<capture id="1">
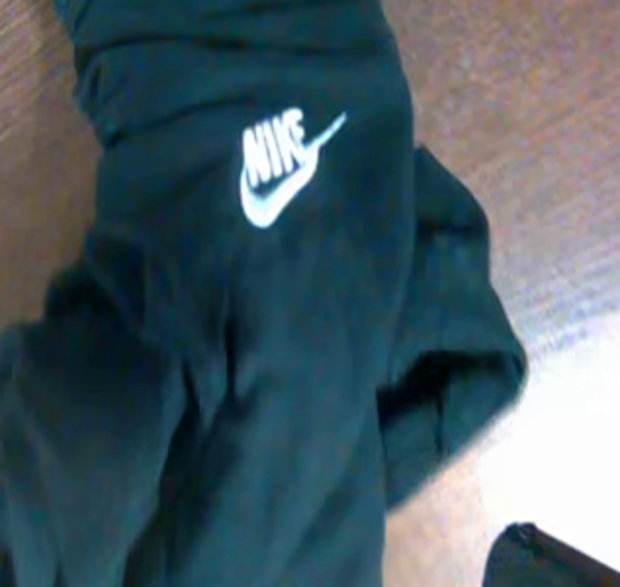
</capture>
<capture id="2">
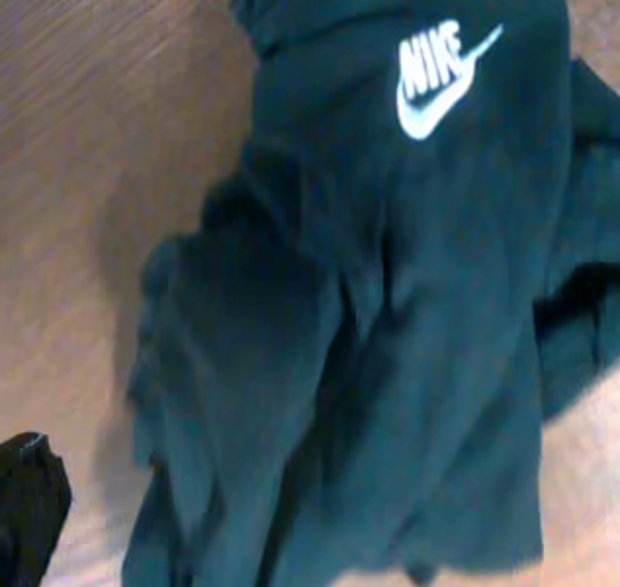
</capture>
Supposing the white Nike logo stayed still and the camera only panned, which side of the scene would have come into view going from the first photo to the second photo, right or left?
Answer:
left
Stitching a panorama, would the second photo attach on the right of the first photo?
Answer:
no
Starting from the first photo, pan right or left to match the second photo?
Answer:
left
